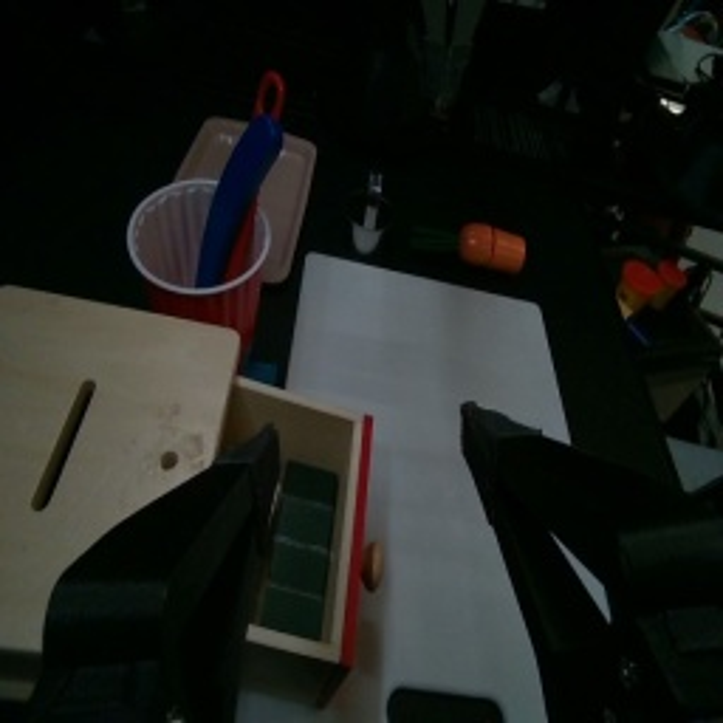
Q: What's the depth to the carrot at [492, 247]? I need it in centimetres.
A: roughly 51.3 centimetres
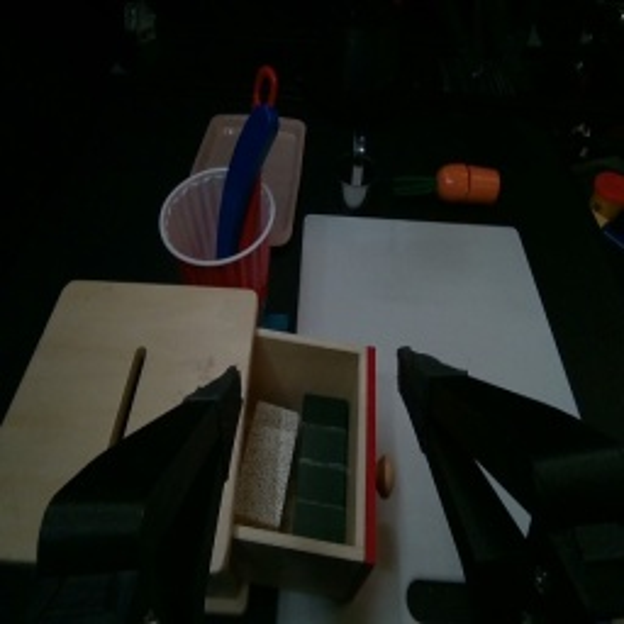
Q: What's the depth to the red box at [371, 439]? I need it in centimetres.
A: roughly 24.8 centimetres
